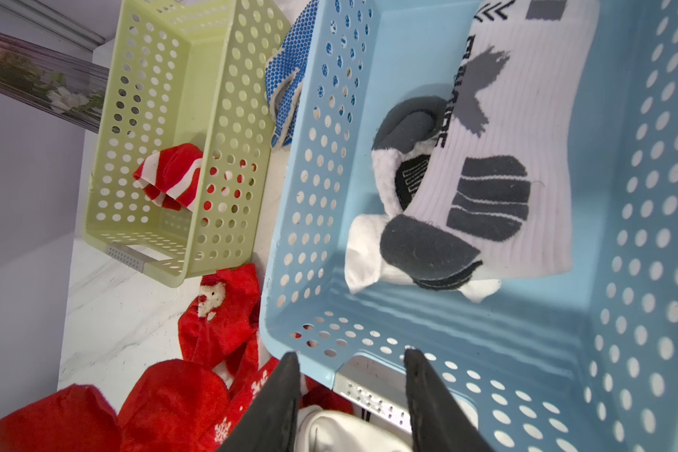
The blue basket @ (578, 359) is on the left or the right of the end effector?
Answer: Right.
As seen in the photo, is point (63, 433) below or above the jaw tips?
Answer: Below.
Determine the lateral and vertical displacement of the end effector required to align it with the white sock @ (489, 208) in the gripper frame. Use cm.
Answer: 8.0 cm to the right, 2.4 cm up.
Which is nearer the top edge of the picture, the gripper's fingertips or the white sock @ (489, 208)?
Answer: The white sock @ (489, 208).
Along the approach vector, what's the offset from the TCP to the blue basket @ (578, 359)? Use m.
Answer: Around 0.052 m.
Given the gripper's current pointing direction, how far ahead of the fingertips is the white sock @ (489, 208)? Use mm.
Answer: Around 76 mm.
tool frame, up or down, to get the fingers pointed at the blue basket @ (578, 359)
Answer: Down.
